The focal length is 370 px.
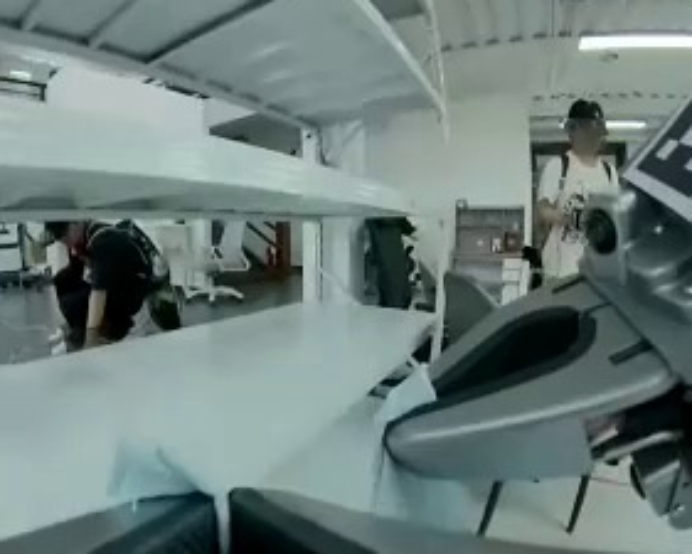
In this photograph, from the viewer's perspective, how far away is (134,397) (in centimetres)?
56.0

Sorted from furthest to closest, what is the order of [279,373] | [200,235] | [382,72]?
[200,235] → [382,72] → [279,373]

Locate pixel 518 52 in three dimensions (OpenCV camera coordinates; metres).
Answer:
(1.955, -2.343, 3.779)

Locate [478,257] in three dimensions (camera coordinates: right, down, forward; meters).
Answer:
(1.757, -0.262, 5.087)

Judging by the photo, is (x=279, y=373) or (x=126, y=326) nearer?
(x=279, y=373)

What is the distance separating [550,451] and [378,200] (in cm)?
71.6

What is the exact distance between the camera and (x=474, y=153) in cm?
503.9

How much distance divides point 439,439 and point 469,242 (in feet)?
17.299

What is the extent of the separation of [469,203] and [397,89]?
415.6 centimetres

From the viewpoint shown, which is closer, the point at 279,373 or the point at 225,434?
the point at 225,434

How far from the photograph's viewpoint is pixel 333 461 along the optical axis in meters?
1.207

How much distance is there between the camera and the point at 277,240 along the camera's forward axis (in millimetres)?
5089

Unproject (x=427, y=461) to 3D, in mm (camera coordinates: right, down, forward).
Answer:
(32, 65, 129)

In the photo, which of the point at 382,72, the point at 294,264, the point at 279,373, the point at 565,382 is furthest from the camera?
the point at 294,264

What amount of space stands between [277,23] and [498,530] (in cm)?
168.1

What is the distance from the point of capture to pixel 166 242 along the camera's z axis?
3308 mm

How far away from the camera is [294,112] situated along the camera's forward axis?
147.1cm

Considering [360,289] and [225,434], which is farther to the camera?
[360,289]

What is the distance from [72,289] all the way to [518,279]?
4.648 meters

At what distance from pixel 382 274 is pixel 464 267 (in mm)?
3570

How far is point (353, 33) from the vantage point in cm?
83.1

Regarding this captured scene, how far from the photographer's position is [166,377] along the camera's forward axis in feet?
2.194

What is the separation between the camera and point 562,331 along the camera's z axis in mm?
157
